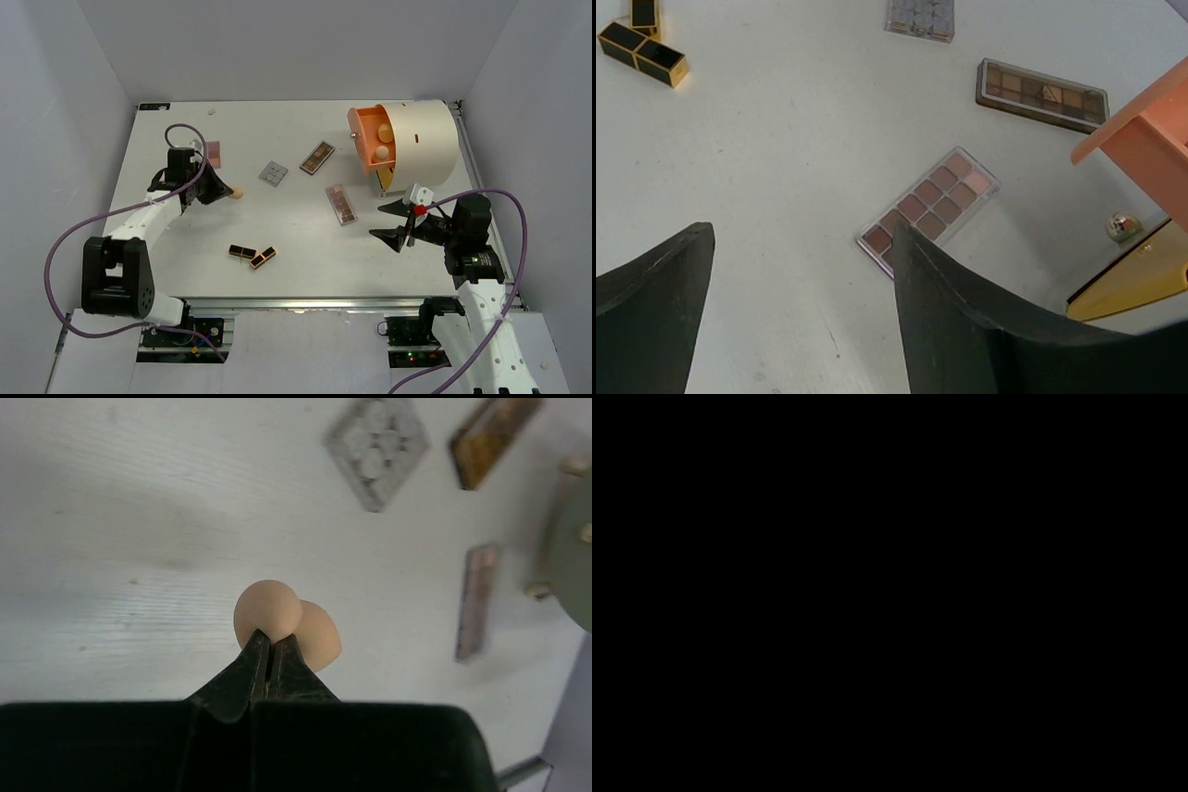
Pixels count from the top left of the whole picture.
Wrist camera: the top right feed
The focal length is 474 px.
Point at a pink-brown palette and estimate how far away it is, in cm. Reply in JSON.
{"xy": [931, 203], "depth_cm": 38.6}
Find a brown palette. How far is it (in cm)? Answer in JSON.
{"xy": [1042, 94], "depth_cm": 45.6}
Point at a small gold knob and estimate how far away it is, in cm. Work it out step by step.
Location: (1122, 227)
Endpoints: (1108, 234), (1136, 218)
Apparent span = √((1136 - 1108)² + (234 - 218)²) = 32 px
True span ≈ 2.2 cm
Depth = focal length × true span / apparent span = 474 × 2.2 / 32 = 32.6 cm
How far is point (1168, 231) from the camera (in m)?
0.250
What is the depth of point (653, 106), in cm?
39.9
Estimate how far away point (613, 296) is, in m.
0.087
